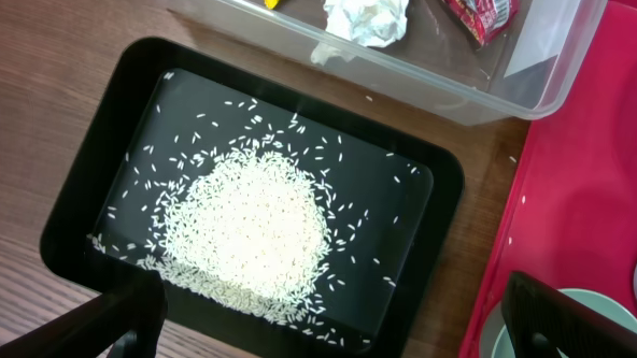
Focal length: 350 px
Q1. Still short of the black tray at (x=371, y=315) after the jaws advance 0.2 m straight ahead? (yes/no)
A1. No.

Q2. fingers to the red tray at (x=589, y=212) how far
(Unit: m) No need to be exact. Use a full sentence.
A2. The red tray at (x=589, y=212) is located 0.29 m from the end effector's fingertips.

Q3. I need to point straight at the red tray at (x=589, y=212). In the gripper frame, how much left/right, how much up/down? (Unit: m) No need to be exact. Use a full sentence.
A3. Aligning the claw with the red tray at (x=589, y=212) in the end effector's frame takes 0.21 m to the right and 0.09 m down.

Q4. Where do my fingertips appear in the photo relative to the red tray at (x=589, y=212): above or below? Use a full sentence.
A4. In the photo, the fingertips are below the red tray at (x=589, y=212).

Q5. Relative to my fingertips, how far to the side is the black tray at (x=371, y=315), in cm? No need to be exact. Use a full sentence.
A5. I need to move sideways to line up with the black tray at (x=371, y=315), and the move is 3 cm to the right.

